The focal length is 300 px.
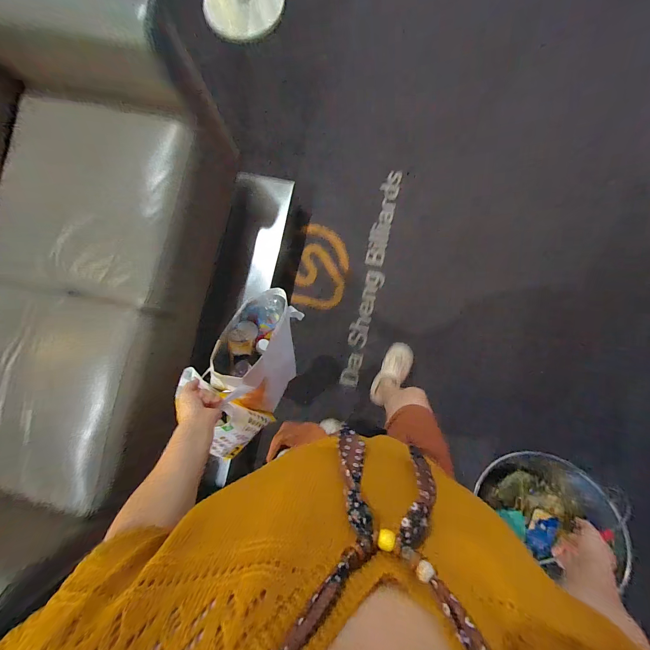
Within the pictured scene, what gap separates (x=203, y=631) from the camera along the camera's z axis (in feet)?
0.530

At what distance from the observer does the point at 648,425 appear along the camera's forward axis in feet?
4.901

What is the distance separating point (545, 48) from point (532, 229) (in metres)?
1.265

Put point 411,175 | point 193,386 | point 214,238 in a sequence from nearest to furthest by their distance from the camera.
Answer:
point 193,386 → point 214,238 → point 411,175

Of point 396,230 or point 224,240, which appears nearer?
point 224,240

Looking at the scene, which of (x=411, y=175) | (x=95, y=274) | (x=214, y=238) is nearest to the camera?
(x=95, y=274)

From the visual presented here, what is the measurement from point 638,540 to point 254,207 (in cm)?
233.0

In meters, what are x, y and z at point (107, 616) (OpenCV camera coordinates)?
(-0.122, 0.164, 0.170)

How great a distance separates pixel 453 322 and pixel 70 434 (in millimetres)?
1461

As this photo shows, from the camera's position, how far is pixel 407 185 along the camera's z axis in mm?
1405

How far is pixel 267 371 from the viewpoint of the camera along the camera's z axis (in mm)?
789

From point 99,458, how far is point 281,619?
0.864 metres

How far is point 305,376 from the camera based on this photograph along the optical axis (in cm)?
136.1

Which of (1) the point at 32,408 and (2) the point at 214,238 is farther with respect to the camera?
(2) the point at 214,238

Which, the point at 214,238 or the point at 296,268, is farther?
the point at 296,268

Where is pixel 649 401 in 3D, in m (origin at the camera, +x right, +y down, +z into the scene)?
(1.590, 0.376, 1.478)

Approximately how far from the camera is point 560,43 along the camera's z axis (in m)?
1.673

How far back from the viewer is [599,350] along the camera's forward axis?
1.665 metres

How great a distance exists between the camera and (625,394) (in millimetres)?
1573

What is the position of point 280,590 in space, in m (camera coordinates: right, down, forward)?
(-0.026, 0.159, 0.180)

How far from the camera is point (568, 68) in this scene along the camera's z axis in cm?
170.9

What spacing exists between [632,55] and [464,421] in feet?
6.664

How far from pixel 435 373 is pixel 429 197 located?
2.674 feet
